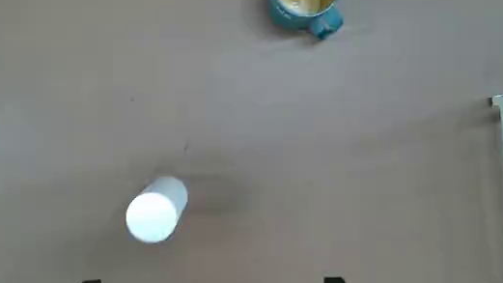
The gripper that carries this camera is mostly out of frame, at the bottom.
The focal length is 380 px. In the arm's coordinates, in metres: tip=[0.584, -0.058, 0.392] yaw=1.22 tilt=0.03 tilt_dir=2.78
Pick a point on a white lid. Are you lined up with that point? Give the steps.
White lid: at (152, 217)
Where the gripper would land: (232, 164)
Gap right in the image ≈ -0.090 m
Gap up in the image ≈ -0.046 m
Image right, in the arm's axes = (cos(yaw), sin(yaw)) = (cos(1.22), sin(1.22)) = (0.344, 0.939)
Image up, in the arm's axes = (-sin(yaw), cos(yaw)) = (-0.939, 0.344)
Move = gap right * image right + gap up * image up = -0.090 * (0.344, 0.939) + (-0.046) * (-0.939, 0.344) = (0.012, -0.100) m
New position = tip + move = (0.584, -0.058) + (0.012, -0.100) = (0.596, -0.158) m
Length of the move = sqrt(0.012^2 + (-0.100)^2) = 0.101 m
Lined up (within 0.02 m)? 0.101 >= 0.02, so no
